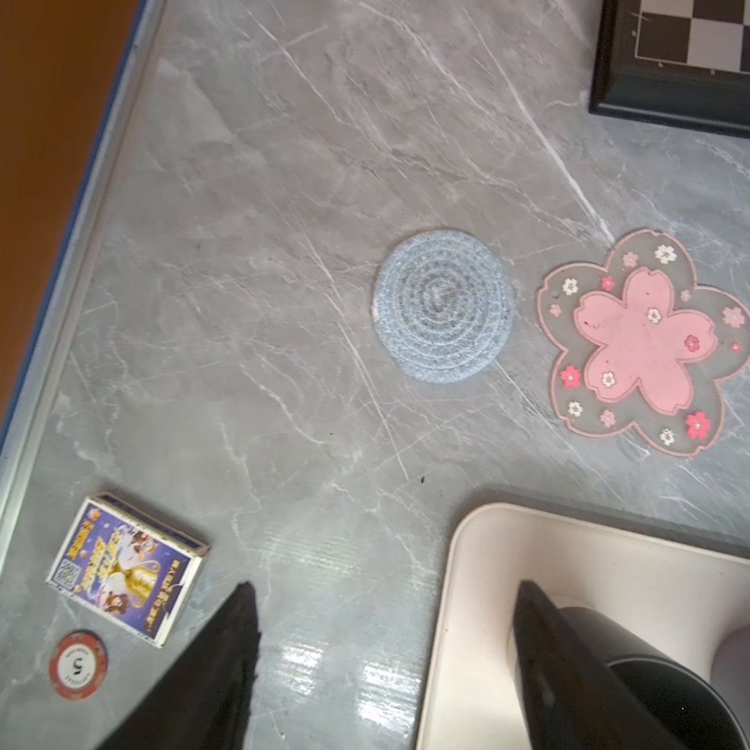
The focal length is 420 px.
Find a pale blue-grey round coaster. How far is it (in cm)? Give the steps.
Position in the image: (445, 292)
Edges: (407, 239), (478, 371)
Size in pixels = √((478 − 407)² + (371 − 239)²) = 150 px
Real size ≈ 10.7 cm
Distance from the camera = focal length × real size / size in pixels = 420 × 10.7 / 150 = 30.0 cm
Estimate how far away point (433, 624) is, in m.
0.285
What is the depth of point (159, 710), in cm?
6.2
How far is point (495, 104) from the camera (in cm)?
33.9
